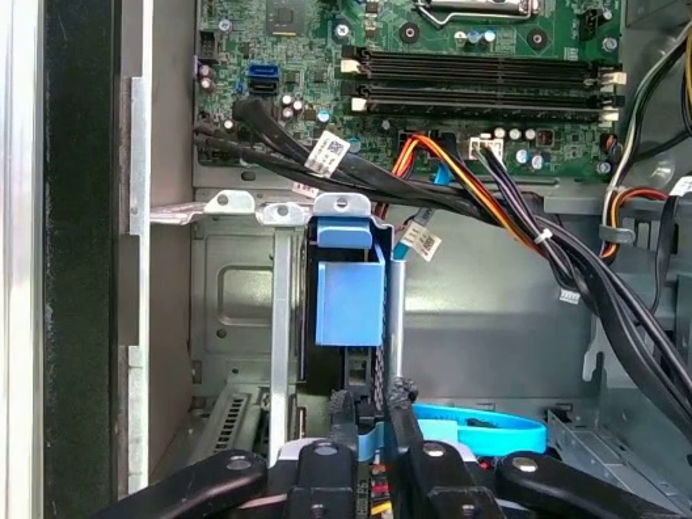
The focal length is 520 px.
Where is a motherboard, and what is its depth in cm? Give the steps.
Position in the image: (384, 15)
Edge pixels: (200, 28), (619, 35)
Apparent size = sqrt((619 - 200)**2 + (35 - 28)**2) = 419 px
Actual size ~ 24.5 cm
Distance from the camera = focal length * actual size / apparent size = 520 * 24.5 / 419 = 30.4 cm
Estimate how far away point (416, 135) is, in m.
0.27
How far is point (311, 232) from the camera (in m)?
0.16
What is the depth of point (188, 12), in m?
0.28
